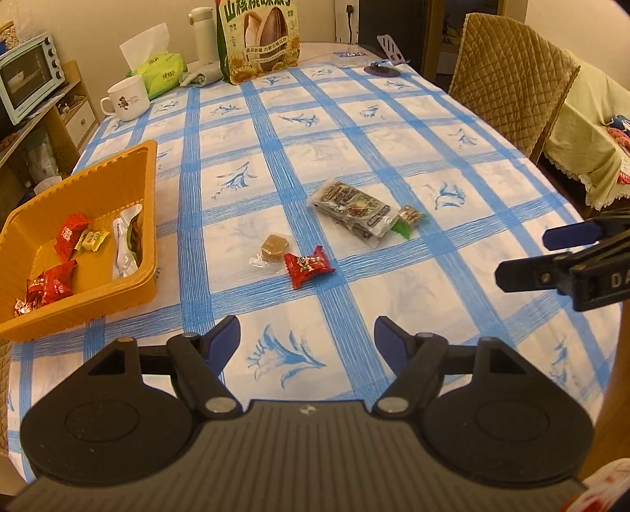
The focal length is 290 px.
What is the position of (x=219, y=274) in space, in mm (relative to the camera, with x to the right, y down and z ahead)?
(-82, 23, 265)

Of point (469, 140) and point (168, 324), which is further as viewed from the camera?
point (469, 140)

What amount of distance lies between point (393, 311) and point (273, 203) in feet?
0.559

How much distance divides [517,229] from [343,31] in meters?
1.139

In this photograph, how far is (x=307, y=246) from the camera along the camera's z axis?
11.05 inches

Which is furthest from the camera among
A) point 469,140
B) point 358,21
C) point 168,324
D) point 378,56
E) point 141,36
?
point 358,21

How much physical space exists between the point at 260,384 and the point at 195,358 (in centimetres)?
14.1

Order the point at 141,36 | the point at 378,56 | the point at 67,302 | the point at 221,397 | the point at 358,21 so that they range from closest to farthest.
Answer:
1. the point at 221,397
2. the point at 67,302
3. the point at 141,36
4. the point at 378,56
5. the point at 358,21

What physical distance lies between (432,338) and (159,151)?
465 mm

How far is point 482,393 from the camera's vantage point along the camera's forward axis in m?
0.057

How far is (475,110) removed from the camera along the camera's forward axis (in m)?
0.813

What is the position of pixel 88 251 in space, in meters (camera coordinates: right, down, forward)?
(-0.267, 0.003, 0.287)

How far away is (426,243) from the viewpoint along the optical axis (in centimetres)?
27.7

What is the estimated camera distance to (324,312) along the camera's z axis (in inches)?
9.36

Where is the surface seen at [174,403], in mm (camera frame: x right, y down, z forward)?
(-31, 36, 56)

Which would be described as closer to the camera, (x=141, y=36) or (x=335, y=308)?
(x=335, y=308)

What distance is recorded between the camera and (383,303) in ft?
0.789

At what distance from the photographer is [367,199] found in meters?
0.285

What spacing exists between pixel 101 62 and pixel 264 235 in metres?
1.370

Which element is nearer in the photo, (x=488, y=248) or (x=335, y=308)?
(x=335, y=308)

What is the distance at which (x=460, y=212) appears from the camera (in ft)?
0.991

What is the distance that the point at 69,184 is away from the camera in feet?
0.923

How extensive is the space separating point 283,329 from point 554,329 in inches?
10.46
